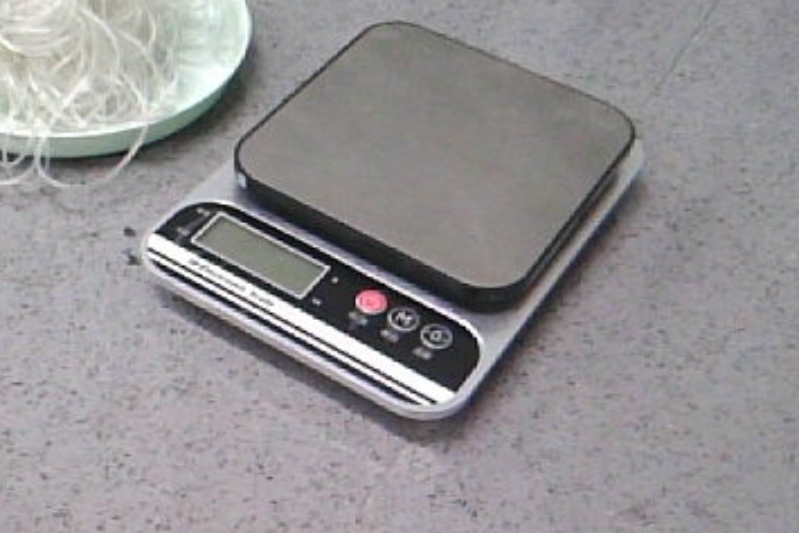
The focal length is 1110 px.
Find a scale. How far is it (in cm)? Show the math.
Location: (397, 219)
Opposite edges: (275, 111), (536, 306)
Size in the image = sqrt((536 - 275)^2 + (306 - 111)^2) = 326 px
Actual size ≈ 14.1 cm
Depth = focal length * actual size / size in the image = 1110 * 14.1 / 326 = 48.0 cm
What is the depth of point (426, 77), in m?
0.502
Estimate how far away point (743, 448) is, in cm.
42.4
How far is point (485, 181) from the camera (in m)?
0.460
